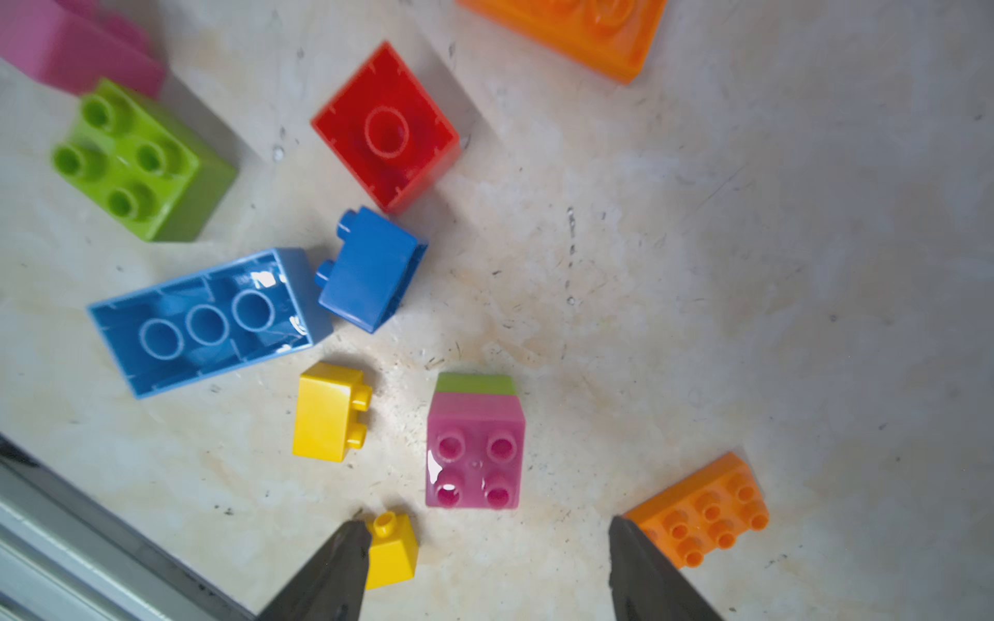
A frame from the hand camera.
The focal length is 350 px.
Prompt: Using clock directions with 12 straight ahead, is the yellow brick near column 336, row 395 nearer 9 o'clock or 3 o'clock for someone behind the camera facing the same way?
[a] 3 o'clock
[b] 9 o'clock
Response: [b]

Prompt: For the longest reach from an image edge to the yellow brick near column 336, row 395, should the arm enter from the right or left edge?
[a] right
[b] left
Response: [a]

